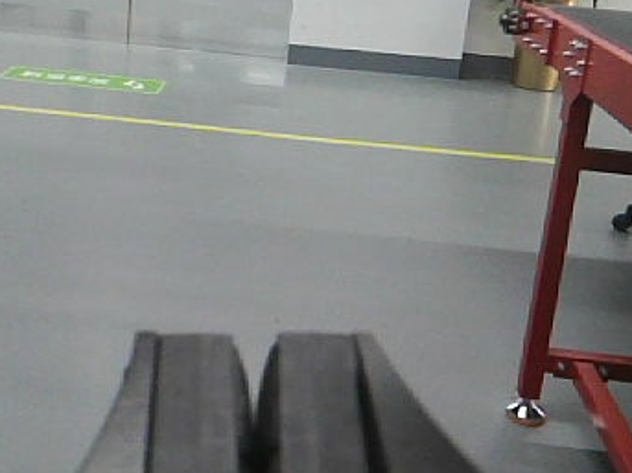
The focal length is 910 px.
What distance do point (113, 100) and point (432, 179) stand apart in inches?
57.06

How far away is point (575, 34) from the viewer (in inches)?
69.55

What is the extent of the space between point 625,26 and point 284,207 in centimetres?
125.2

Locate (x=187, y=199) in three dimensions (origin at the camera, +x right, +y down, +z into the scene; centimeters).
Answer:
(-40.4, -11.4, 283.0)

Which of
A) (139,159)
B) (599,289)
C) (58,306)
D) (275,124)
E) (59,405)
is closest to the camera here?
(59,405)

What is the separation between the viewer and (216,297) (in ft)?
7.39

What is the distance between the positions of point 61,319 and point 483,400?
951mm

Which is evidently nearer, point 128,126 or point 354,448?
point 354,448

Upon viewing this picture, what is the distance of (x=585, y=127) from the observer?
1719 mm

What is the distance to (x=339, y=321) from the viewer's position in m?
2.21

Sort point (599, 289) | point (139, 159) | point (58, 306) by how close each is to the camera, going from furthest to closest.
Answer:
point (139, 159) > point (599, 289) > point (58, 306)

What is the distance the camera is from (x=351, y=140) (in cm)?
360.4

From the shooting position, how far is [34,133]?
3.29 m

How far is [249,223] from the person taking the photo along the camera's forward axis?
8.892ft

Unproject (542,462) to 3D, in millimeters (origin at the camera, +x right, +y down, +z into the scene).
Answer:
(420, 419, 1778)

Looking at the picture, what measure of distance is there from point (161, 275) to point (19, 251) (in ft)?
1.29

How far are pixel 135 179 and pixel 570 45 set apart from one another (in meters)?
1.62

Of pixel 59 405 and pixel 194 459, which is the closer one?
pixel 194 459

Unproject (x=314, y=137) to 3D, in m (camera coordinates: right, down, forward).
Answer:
(-0.005, -0.397, 3.610)

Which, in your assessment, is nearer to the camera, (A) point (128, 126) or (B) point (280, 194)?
(B) point (280, 194)

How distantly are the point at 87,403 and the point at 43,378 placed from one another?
0.13 meters

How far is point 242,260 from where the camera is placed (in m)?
2.46

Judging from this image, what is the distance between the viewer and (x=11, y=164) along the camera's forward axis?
296.8cm
